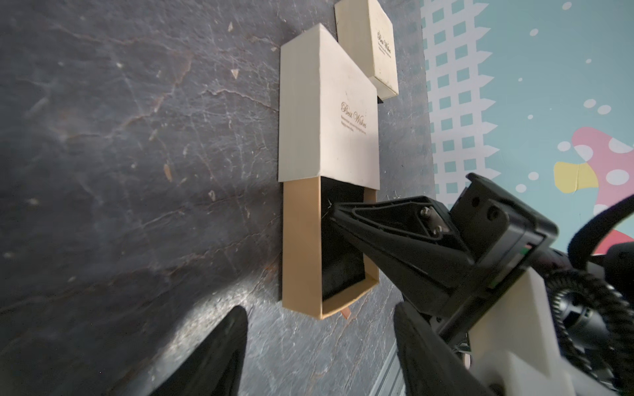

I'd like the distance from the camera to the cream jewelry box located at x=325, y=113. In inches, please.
5.5 in

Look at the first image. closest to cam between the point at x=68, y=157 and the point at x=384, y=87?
the point at x=68, y=157

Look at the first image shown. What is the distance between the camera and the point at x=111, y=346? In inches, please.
3.1 in

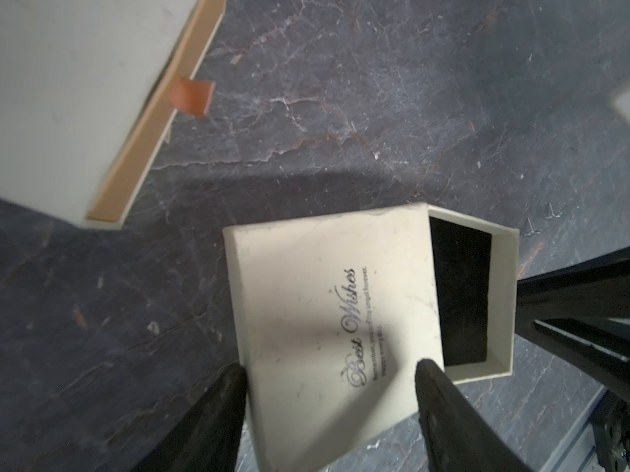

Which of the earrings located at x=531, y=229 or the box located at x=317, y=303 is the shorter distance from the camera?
the box

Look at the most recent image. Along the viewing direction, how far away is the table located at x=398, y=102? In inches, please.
5.8 in

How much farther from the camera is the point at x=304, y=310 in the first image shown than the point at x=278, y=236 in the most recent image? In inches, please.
1.9 in

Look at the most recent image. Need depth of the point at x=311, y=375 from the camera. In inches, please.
3.4 in

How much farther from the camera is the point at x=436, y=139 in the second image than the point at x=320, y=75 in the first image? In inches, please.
0.9 in

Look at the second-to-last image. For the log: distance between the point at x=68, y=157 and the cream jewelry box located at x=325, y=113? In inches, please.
4.5 in

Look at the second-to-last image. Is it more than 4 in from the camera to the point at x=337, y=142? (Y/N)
Y

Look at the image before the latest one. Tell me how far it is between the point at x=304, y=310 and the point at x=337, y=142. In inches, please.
3.9 in

